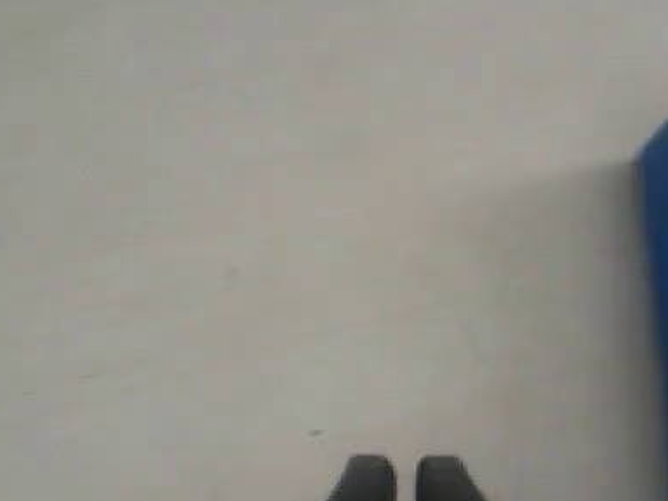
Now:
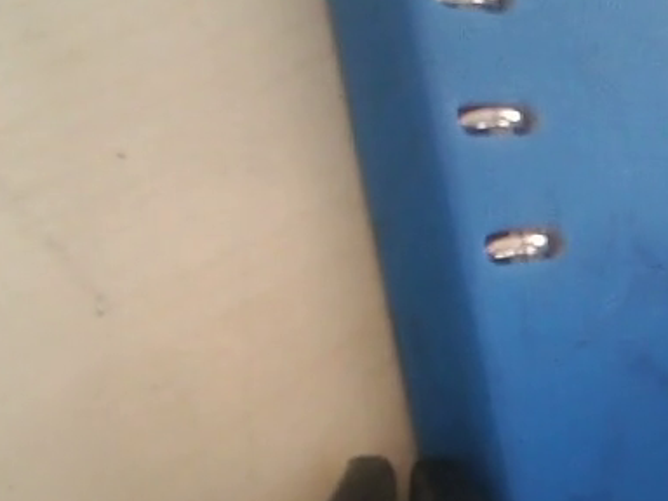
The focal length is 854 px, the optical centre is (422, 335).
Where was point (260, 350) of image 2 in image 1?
[564, 408]
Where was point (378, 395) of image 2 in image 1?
[630, 451]
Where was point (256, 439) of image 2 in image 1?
[555, 456]
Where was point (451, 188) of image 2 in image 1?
out of view
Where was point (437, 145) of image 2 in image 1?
out of view
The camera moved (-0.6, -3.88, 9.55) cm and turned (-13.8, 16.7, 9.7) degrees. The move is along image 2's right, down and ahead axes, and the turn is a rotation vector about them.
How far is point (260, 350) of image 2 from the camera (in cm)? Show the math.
In image 1: (564, 408)
Lens distortion: small
Corrected for the turn = (564, 408) rotated by (13.8, -16.7, -9.7) degrees = (306, 197)
Shift in y = 197 - 350 = -153 px
Pixels from centre = 197 - 335 = -138 px
Depth = (focal length × move down - pixels from centre × move ahead) / shift = (854 × (-3.88) - (-138) × 9.55) / (-153) = (-3313.52 - (-1317.9)) / (-153) = -1995.62 / (-153) = 13.0 cm
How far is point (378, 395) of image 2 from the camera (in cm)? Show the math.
In image 1: (630, 451)
Lens distortion: small
Corrected for the turn = (630, 451) rotated by (13.8, -16.7, -9.7) degrees = (376, 229)
Shift in y = 229 - 395 = -166 px
Pixels from centre = 229 - 335 = -106 px
Depth = (focal length × move down - pixels from centre × move ahead) / shift = (854 × (-3.88) - (-106) × 9.55) / (-166) = (-3313.52 - (-1012.3)) / (-166) = -2301.22 / (-166) = 13.9 cm
